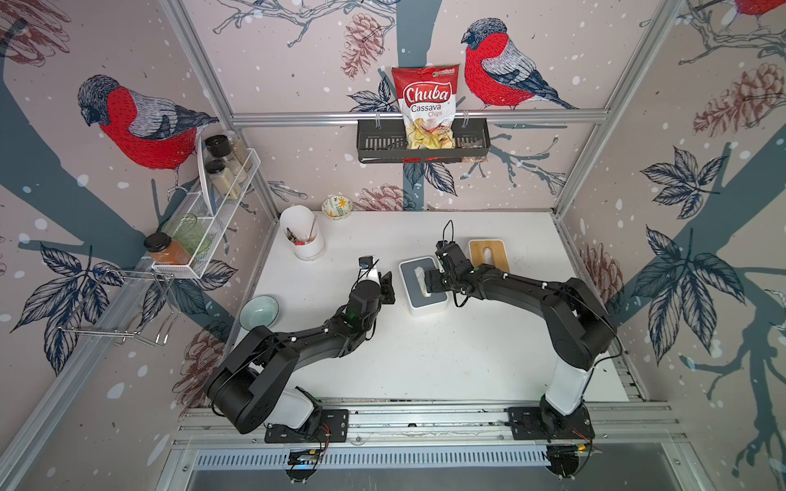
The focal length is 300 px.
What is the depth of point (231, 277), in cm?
97.2
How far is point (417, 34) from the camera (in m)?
0.807
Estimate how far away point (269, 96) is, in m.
0.912
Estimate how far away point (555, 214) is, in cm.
125.6
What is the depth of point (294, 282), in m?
1.042
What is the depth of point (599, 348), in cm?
49.0
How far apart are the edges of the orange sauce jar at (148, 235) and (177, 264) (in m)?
0.078
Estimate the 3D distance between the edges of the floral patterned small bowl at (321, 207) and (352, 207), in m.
0.125
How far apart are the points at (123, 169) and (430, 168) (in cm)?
87.5
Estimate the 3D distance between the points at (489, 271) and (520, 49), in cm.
63.9
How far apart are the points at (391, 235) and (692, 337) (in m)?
0.885
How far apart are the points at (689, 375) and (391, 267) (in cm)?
83.4
